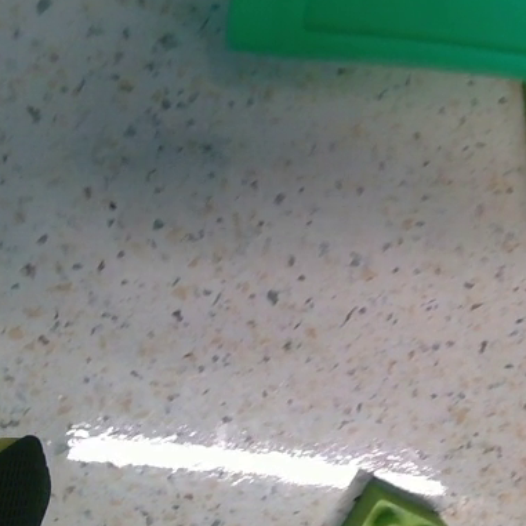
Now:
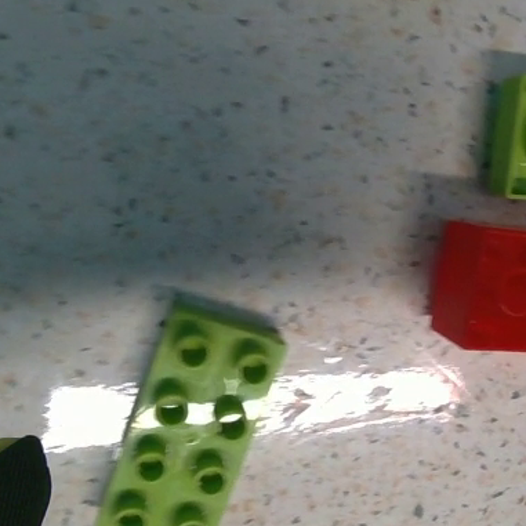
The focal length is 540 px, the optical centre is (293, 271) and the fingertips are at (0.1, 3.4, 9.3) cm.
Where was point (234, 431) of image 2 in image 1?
out of view
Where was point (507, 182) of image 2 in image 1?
out of view
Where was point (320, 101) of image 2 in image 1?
[508, 346]
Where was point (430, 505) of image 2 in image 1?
out of view
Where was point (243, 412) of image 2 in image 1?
out of view
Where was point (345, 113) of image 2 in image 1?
[523, 357]
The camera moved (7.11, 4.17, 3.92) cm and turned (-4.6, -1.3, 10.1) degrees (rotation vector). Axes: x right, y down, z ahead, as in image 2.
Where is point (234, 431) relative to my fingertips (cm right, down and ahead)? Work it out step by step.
Same point in image 1: out of view, so can't triangulate
Depth ≈ 14.0 cm
Right of the camera = (x - centre x) · depth / focal length = (234 - 293) · 14.0 / 540 = -1.5 cm
Down from the camera = (y - centre y) · depth / focal length = (431 - 271) · 14.0 / 540 = 4.1 cm
From the fingertips = (right, down, depth) - fingertips = (-1.5, 4.1, 14.0) - (0.1, 3.4, 9.3) = (-1.6, 0.7, 4.7) cm
Is that point where the fingertips would close? no
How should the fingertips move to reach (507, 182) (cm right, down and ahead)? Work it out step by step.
Same point in image 1: out of view, so can't triangulate
Depth ≈ 14.0 cm
Right of the camera = (x - centre x) · depth / focal length = (507 - 293) · 14.0 / 540 = 5.5 cm
Down from the camera = (y - centre y) · depth / focal length = (182 - 271) · 14.0 / 540 = -2.3 cm
From the fingertips = (right, down, depth) - fingertips = (5.5, -2.3, 14.0) - (0.1, 3.4, 9.3) = (5.4, -5.7, 4.7) cm
Is that point where the fingertips would close? no
